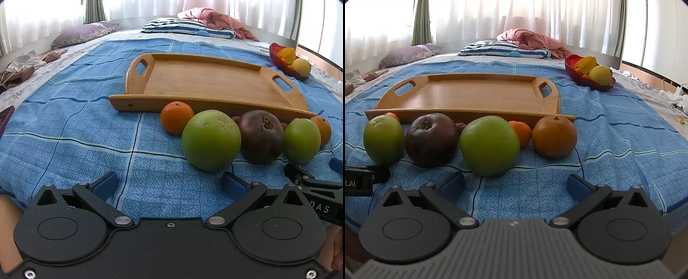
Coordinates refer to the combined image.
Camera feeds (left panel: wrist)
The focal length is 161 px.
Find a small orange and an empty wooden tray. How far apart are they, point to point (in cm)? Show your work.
Small orange: pixel (177, 117), depth ≈ 18.1 cm
Empty wooden tray: pixel (204, 82), depth ≈ 30.3 cm
Difference across the image ≈ 10.4 cm
Depth difference = 30.3 - 18.1 = 12.2 cm
Total distance = √(difference across the image² + depth difference²) = √(10.4² + 12.2²) = 16.0 cm
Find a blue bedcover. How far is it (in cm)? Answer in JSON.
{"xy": [64, 129], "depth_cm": 18.9}
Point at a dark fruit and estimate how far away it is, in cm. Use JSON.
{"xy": [263, 136], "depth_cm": 14.7}
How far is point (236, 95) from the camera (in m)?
0.27
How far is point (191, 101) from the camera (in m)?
0.21
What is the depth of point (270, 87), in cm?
31.7
